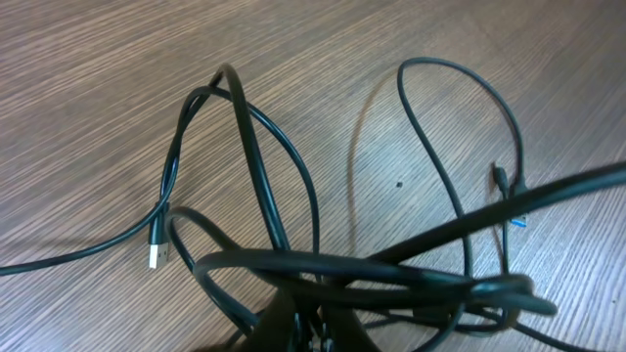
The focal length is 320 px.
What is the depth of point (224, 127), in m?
0.211
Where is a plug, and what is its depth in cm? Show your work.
Location: (157, 239)
Edges: (158, 212), (158, 267)
Apparent size = 267 - 212 = 55 px
Physical size: about 3.0 cm
Depth = focal length * physical size / apparent size = 320 * 3.0 / 55 = 17.5 cm
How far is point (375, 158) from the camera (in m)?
0.240
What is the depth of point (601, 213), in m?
0.300
